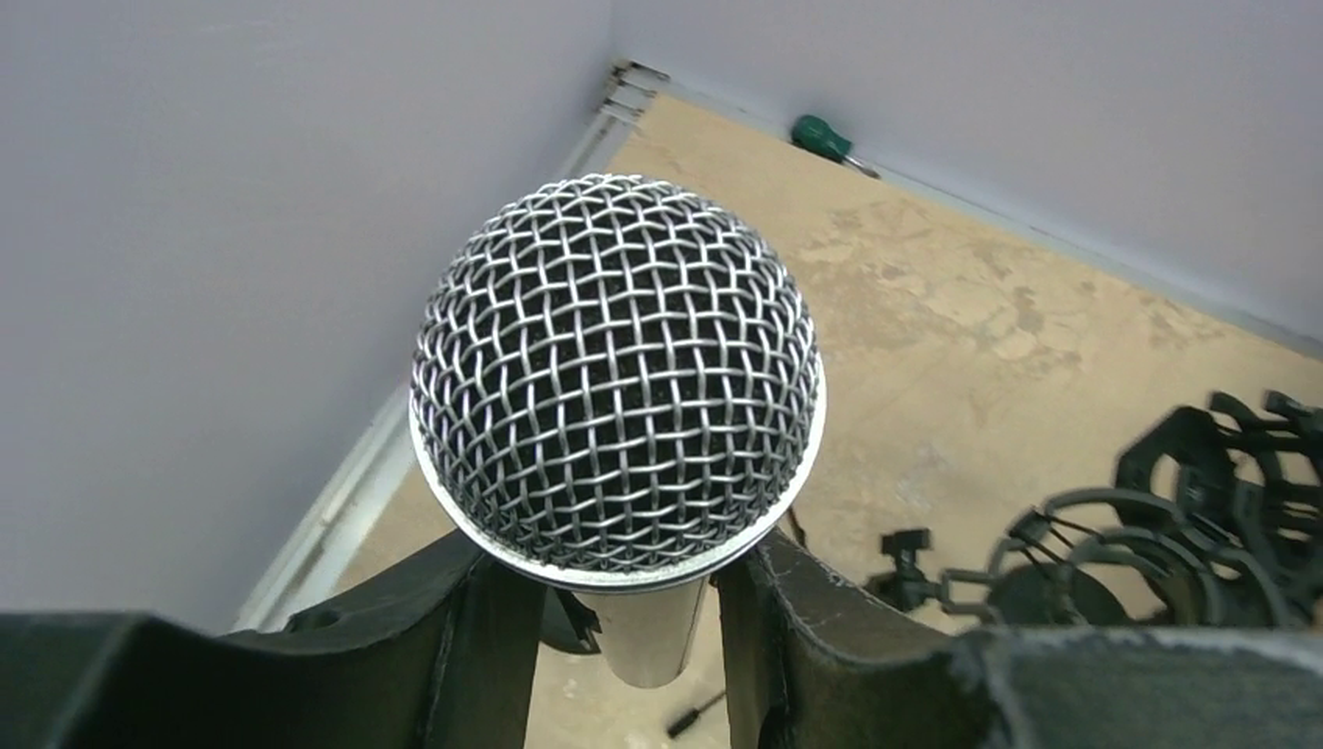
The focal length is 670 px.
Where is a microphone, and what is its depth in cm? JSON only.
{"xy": [618, 389], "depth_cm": 8.0}
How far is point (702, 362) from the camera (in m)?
0.08
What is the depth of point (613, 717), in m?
0.43
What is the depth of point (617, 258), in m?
0.09
